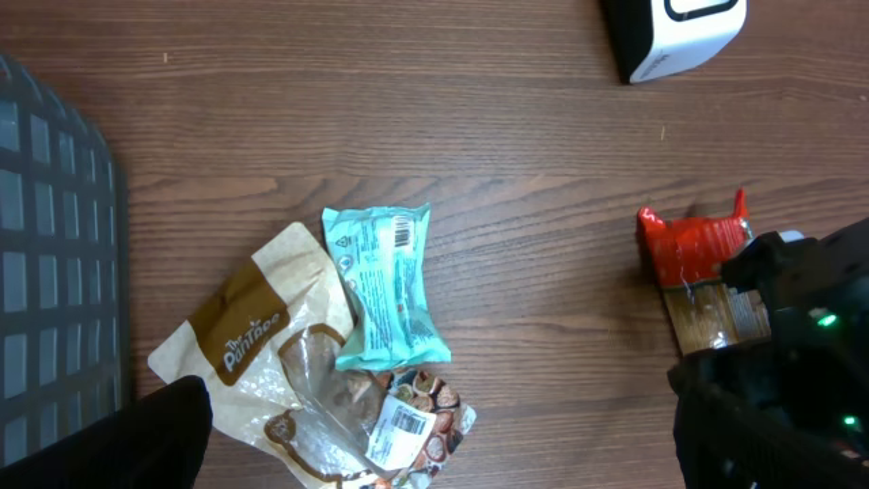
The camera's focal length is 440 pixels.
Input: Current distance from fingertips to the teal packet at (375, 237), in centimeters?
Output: 24.9
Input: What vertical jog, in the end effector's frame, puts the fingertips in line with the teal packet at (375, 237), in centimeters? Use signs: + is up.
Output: -7.0
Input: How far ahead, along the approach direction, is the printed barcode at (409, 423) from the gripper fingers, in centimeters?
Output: 15.2
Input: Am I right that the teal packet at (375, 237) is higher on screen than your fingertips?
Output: yes
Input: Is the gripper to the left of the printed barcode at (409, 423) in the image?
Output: no
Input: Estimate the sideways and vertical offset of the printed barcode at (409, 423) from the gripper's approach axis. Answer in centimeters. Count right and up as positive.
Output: (-1.9, -17.6)
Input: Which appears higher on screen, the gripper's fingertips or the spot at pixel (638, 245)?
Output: the spot at pixel (638, 245)
